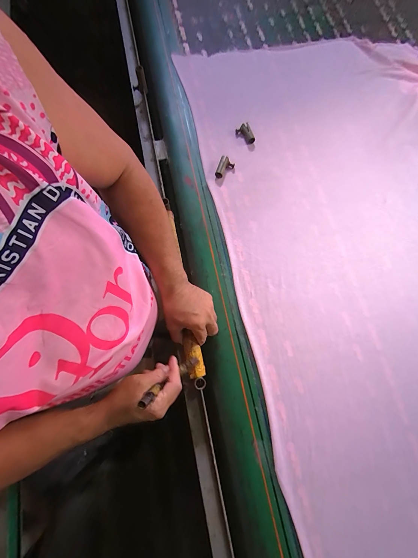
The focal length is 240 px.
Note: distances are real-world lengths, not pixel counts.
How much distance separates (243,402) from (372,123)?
85.1cm

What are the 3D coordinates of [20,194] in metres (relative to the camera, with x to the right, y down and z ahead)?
(-0.167, -0.074, 0.214)

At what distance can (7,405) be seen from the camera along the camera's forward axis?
9.88 inches

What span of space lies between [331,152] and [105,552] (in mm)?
1890

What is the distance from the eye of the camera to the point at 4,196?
0.672 ft

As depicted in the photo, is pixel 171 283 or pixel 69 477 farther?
pixel 69 477

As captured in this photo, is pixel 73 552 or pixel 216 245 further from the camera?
pixel 73 552

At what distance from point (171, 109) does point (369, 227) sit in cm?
64.5

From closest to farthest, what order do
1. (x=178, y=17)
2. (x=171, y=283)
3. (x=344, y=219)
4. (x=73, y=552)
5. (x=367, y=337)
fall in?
(x=171, y=283) < (x=367, y=337) < (x=344, y=219) < (x=178, y=17) < (x=73, y=552)

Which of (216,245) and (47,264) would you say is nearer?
(47,264)

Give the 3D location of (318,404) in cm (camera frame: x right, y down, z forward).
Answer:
(23.1, 26.3, 50.9)

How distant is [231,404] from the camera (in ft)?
1.655

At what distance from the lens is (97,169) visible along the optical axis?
12.96 inches

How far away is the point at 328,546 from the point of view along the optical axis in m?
0.444

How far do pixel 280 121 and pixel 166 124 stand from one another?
0.328 meters

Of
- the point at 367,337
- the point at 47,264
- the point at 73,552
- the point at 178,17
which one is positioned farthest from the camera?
the point at 73,552

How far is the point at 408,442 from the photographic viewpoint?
1.628 ft

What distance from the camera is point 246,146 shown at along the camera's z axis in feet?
2.235

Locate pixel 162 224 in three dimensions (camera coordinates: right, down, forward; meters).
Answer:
(-0.084, -0.098, 0.435)

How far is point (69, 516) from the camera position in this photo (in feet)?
3.842

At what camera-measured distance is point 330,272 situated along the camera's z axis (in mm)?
592

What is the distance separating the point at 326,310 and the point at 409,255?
0.878 feet

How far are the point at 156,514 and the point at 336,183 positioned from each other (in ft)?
5.282
